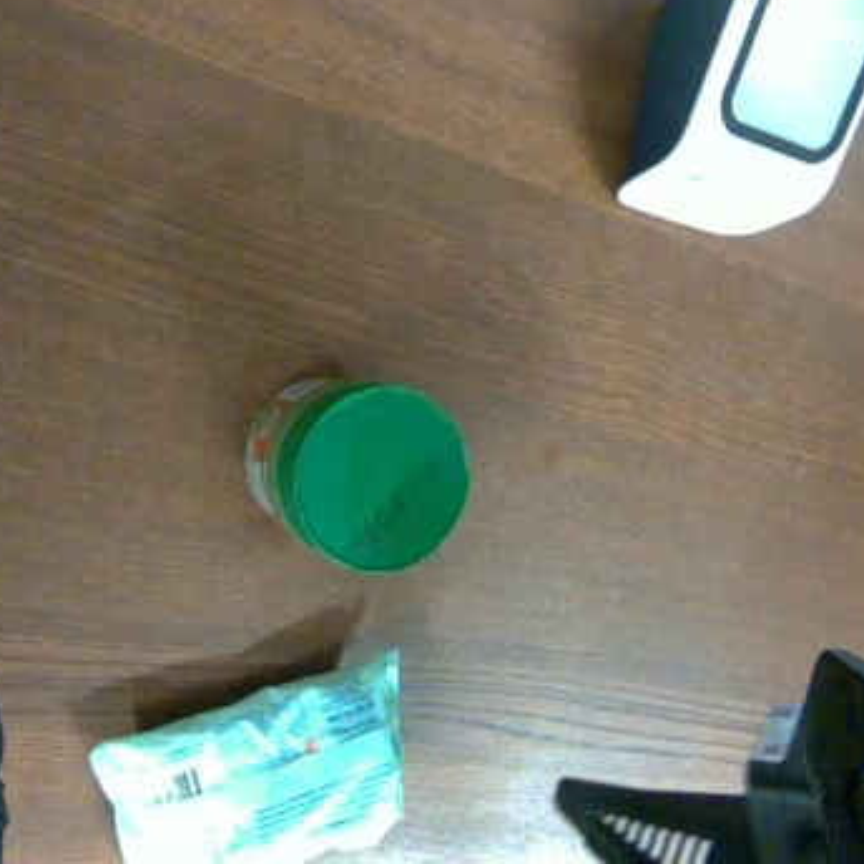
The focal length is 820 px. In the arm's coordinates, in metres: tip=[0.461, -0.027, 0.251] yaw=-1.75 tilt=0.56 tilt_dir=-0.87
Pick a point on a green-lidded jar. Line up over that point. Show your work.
Green-lidded jar: pixel (357, 458)
Where the gripper would land: (169, 474)
Gap right in the picture ≈ 0.054 m
Gap up in the picture ≈ 0.013 m
Picture right, in the arm's axes = (cos(yaw), sin(yaw)) = (cos(-1.75), sin(-1.75)) = (-0.178, -0.984)
Picture up, in the arm's axes = (-sin(yaw), cos(yaw)) = (0.984, -0.178)
Move = gap right · picture right + gap up · picture up = 0.054 · (-0.178, -0.984) + 0.013 · (0.984, -0.178) = (0.003, -0.055) m
New position = tip + move = (0.461, -0.027) + (0.003, -0.055) = (0.464, -0.082) m
Length of the move = √(0.003² + (-0.055)²) = 0.055 m
Already lined up (within 0.02 m)? 0.055 ≥ 0.02, so no
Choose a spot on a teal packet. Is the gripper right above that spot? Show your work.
Teal packet: pixel (262, 784)
Where the gripper would land: (169, 474)
Gap right in the picture ≈ 0.034 m
Gap up in the picture ≈ -0.124 m
Picture right, in the arm's axes = (cos(yaw), sin(yaw)) = (cos(-1.75), sin(-1.75)) = (-0.178, -0.984)
Picture up, in the arm's axes = (-sin(yaw), cos(yaw)) = (0.984, -0.178)
Move = gap right · picture right + gap up · picture up = 0.034 · (-0.178, -0.984) + (-0.124) · (0.984, -0.178) = (-0.128, -0.011) m
New position = tip + move = (0.461, -0.027) + (-0.128, -0.011) = (0.333, -0.038) m
Length of the move = √((-0.128)² + (-0.011)²) = 0.128 m
Lined up (within 0.02 m)? 0.128 ≥ 0.02, so no
